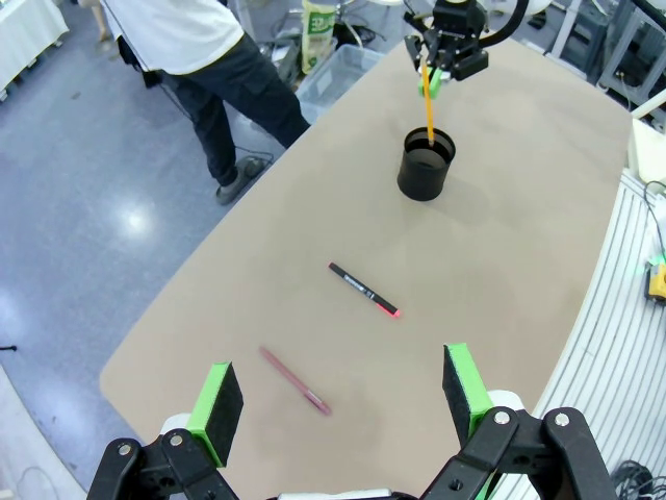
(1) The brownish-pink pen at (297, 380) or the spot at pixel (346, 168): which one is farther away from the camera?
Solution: the spot at pixel (346, 168)
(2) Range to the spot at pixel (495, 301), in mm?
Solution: 565 millimeters
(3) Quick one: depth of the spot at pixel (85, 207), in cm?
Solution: 180.6 centimeters
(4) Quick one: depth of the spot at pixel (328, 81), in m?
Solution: 1.928 meters
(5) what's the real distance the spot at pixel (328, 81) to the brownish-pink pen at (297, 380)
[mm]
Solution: 1807 millimeters
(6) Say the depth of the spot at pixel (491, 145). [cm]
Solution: 68.0 centimeters
